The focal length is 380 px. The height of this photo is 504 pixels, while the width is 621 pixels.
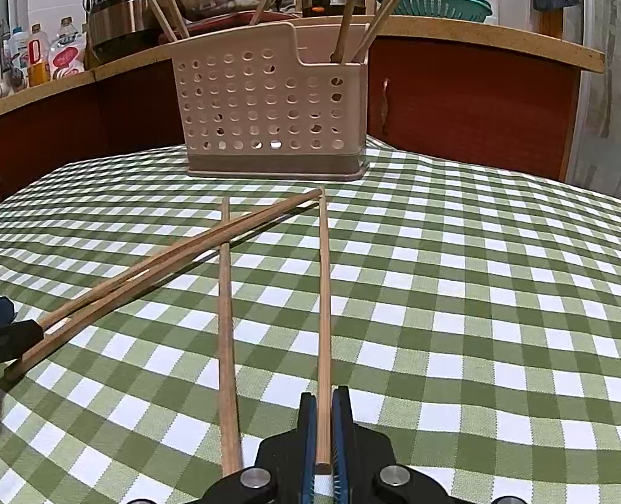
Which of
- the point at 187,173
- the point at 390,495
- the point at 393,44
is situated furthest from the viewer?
the point at 393,44

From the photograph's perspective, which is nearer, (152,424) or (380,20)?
(152,424)

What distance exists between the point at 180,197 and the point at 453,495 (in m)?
0.312

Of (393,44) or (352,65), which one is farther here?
(393,44)

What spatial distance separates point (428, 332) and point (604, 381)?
89 millimetres

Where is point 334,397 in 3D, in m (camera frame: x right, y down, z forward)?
(0.008, 0.045, 0.111)

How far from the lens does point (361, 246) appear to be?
0.229 m

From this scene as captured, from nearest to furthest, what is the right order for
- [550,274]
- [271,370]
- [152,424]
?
1. [152,424]
2. [271,370]
3. [550,274]

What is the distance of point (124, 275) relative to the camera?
203 millimetres

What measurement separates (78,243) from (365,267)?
0.230 meters

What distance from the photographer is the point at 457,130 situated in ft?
1.992

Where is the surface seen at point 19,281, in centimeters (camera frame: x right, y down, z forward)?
(-22.2, 1.2, 22.4)

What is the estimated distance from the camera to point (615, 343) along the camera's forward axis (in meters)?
0.141

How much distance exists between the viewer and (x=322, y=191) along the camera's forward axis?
301 millimetres

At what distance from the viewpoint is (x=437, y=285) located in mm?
190

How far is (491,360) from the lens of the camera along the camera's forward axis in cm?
14.1

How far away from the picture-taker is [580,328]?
0.501ft

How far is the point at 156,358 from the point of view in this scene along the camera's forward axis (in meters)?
0.152

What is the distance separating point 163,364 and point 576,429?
0.173 metres

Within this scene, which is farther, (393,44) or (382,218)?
(393,44)

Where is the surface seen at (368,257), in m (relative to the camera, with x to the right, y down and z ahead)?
(0.033, 0.003, 0.217)

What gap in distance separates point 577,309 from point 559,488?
0.368ft

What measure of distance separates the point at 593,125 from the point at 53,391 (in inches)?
64.10
